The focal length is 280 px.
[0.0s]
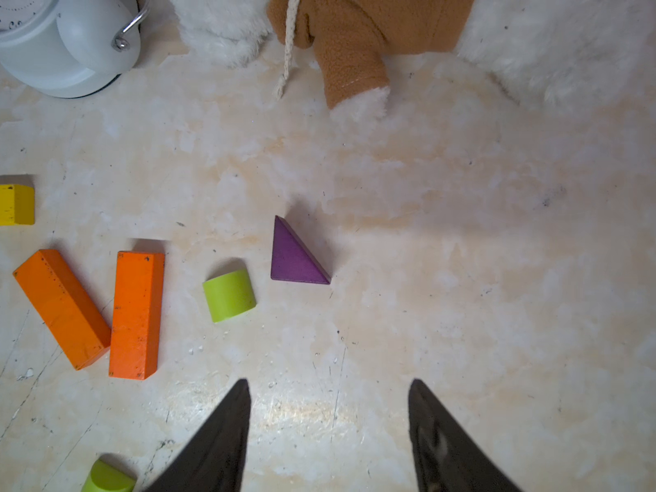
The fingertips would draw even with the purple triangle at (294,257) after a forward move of 0.106 m.
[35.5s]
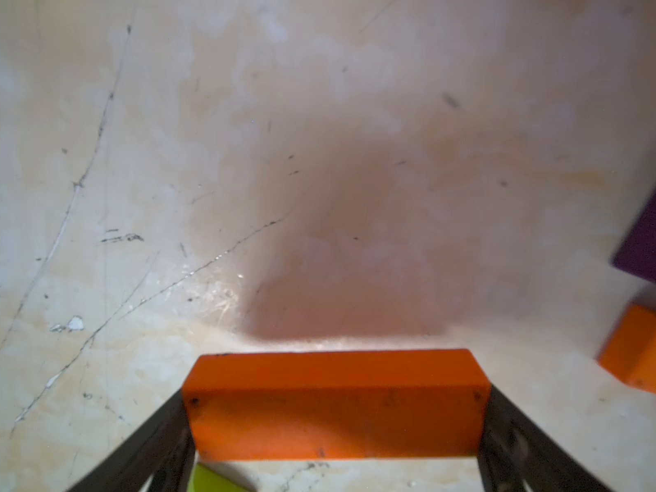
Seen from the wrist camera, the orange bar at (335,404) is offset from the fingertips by 0.003 m right.
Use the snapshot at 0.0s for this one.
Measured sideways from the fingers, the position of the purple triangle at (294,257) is 0.021 m left.
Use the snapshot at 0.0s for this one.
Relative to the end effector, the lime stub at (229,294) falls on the left.
